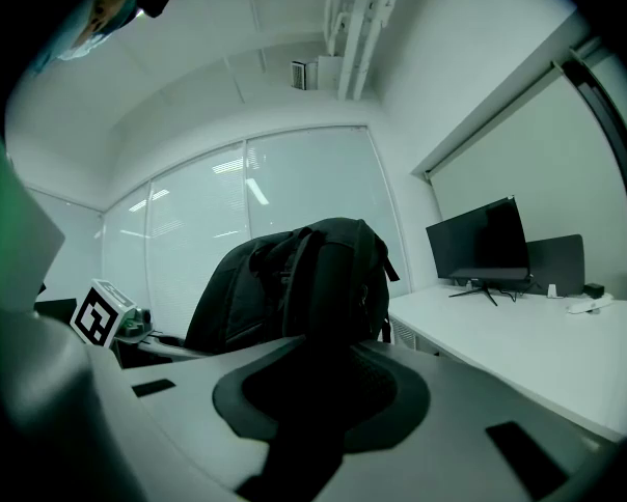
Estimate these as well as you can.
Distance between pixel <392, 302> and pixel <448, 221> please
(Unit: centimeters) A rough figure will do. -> 67 centimeters.
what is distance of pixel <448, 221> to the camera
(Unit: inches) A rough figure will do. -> 30 inches.
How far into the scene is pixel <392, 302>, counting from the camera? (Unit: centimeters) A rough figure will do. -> 104 centimeters.
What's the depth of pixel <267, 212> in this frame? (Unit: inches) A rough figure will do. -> 48 inches.
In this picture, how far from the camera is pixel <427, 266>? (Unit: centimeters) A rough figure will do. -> 117 centimeters.
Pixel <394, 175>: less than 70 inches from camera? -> Yes.
